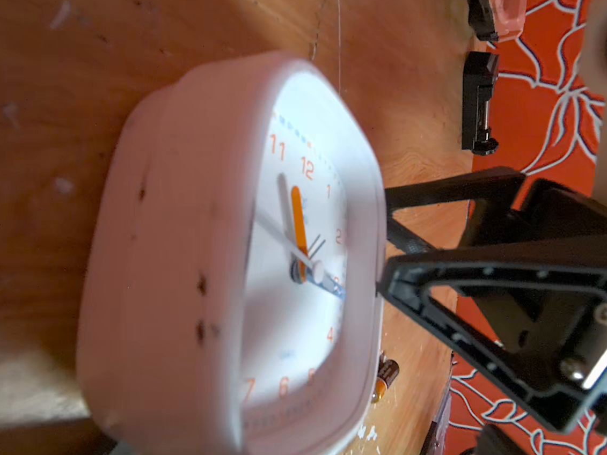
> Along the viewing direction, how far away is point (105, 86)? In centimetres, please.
8 centimetres
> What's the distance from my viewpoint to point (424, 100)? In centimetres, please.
32 centimetres
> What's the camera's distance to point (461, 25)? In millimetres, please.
424 millimetres
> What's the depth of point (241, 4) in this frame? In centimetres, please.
11 centimetres
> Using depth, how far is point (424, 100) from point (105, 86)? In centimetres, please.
29 centimetres
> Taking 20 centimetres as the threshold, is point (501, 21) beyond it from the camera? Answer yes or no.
yes
